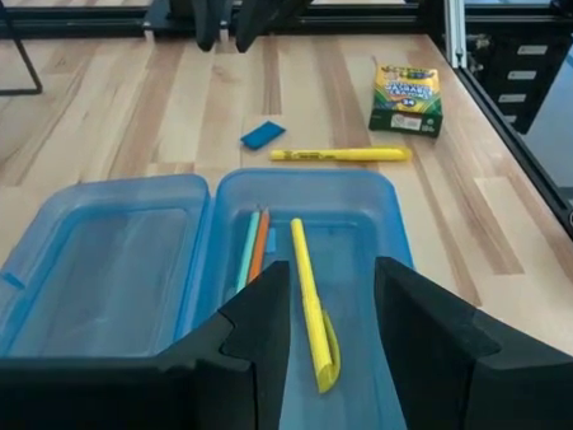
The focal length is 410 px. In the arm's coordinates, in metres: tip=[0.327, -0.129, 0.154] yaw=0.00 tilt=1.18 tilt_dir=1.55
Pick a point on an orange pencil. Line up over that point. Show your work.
Orange pencil: at (266, 215)
Spot straight below the gripper: below the image
Error right in the image ≈ -0.028 m
Error up in the image ≈ 0.181 m
Image right, in the arm's axes = (cos(yaw), sin(yaw)) = (cos(0.00), sin(0.00)) = (1.000, 0.000)
Image up, in the arm's axes = (-sin(yaw), cos(yaw)) = (0.000, 1.000)
Move = error right × image right + error up × image up = -0.028 × (1.000, 0.000) + 0.181 × (0.000, 1.000) = (-0.028, 0.181) m
Goal = tip + move = (0.327, -0.129) + (-0.028, 0.181) = (0.299, 0.052) m
Distance to move = √((-0.028)² + 0.181²) = 0.183 m
Lined up already (within 0.02 m)? 0.183 ≥ 0.02, so no
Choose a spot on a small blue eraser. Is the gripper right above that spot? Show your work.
Small blue eraser: at (268, 131)
Spot straight below the gripper: below the image
Error right in the image ≈ -0.032 m
Error up in the image ≈ 0.306 m
Image right, in the arm's axes = (cos(yaw), sin(yaw)) = (cos(0.00), sin(0.00)) = (1.000, 0.000)
Image up, in the arm's axes = (-sin(yaw), cos(yaw)) = (0.000, 1.000)
Move = error right × image right + error up × image up = -0.032 × (1.000, 0.000) + 0.306 × (0.000, 1.000) = (-0.032, 0.306) m
Goal = tip + move = (0.327, -0.129) + (-0.032, 0.306) = (0.295, 0.177) m
Distance to move = √((-0.032)² + 0.306²) = 0.308 m
Lined up (within 0.02 m)? 0.308 ≥ 0.02, so no
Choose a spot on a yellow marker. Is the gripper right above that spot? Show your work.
Yellow marker: at (324, 349)
Spot straight below the gripper: below the image
Error right in the image ≈ 0.014 m
Error up in the image ≈ 0.060 m
Image right, in the arm's axes = (cos(yaw), sin(yaw)) = (cos(0.00), sin(0.00)) = (1.000, 0.000)
Image up, in the arm's axes = (-sin(yaw), cos(yaw)) = (0.000, 1.000)
Move = error right × image right + error up × image up = 0.014 × (1.000, 0.000) + 0.060 × (0.000, 1.000) = (0.014, 0.060) m
Goal = tip + move = (0.327, -0.129) + (0.014, 0.060) = (0.341, -0.069) m
Distance to move = √(0.014² + 0.060²) = 0.062 m
Lined up (within 0.02 m)? 0.062 ≥ 0.02, so no
